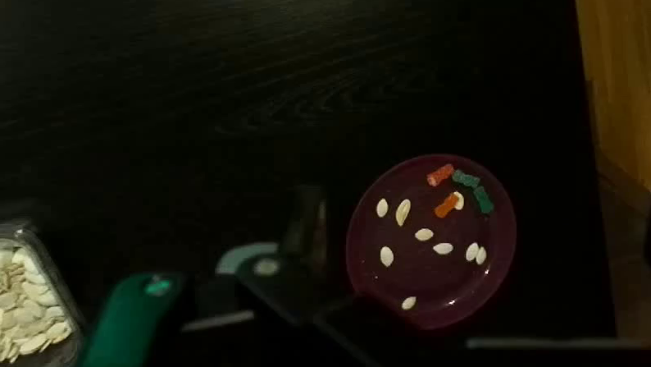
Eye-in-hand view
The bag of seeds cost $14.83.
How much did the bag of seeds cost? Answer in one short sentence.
The bag of seeds cost $14.83.
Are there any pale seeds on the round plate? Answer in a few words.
Yes, several pale seeds.
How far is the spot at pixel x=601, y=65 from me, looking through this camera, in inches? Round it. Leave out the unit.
56
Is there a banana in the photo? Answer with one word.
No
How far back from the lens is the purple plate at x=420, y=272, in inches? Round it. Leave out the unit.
25
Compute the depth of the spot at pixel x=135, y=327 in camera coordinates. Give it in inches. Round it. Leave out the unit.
4
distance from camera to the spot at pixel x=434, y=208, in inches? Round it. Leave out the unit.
25
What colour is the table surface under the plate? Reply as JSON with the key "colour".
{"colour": "black"}
